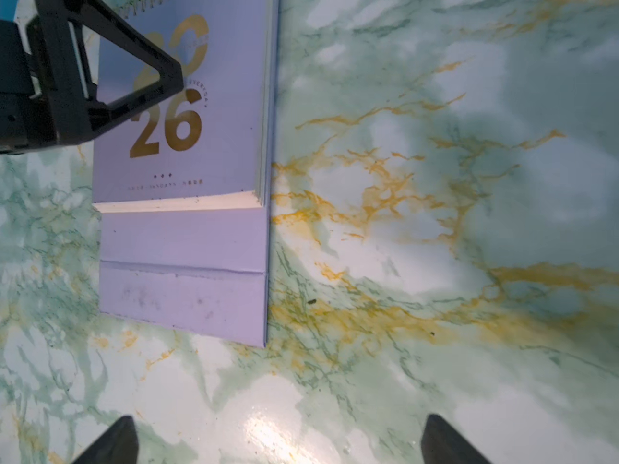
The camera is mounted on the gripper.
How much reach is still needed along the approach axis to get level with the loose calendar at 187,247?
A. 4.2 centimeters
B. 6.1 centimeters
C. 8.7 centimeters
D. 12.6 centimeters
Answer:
D
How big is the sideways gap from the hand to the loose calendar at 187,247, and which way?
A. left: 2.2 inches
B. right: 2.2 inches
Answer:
A
